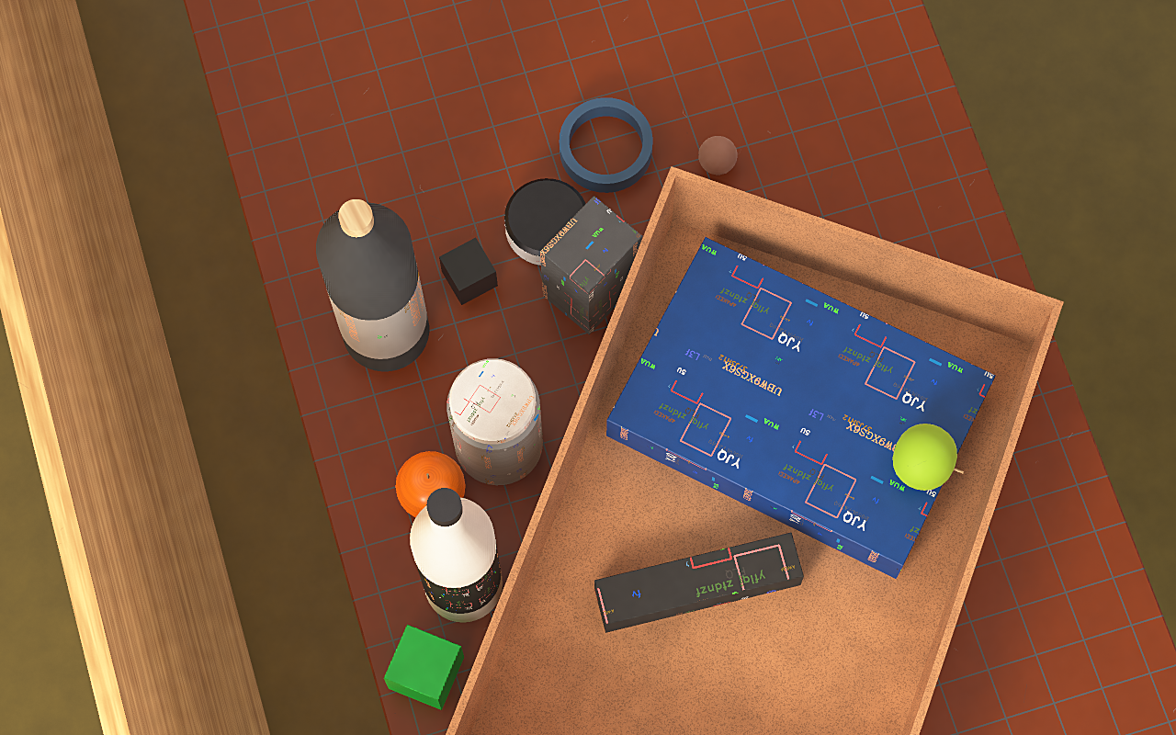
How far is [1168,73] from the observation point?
133.89 inches

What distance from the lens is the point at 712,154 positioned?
7.828ft

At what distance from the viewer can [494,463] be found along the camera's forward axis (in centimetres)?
223.6

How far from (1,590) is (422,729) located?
44.27 inches

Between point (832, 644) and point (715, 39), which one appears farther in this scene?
point (715, 39)

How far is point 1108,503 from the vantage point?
230.8 cm

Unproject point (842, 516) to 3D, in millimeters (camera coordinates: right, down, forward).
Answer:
(243, 143, 2245)

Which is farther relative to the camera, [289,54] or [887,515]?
[289,54]

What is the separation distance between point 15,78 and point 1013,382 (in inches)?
41.66

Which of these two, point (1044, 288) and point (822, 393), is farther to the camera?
point (1044, 288)

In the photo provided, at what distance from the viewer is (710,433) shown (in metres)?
2.272

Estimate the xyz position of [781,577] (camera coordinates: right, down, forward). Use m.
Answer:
(0.185, 0.201, 2.243)

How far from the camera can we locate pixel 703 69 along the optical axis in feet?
8.061

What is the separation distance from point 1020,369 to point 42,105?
109.8 centimetres

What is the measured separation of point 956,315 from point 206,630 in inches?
36.94

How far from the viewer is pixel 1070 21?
342.7 centimetres

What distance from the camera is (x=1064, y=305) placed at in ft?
10.794
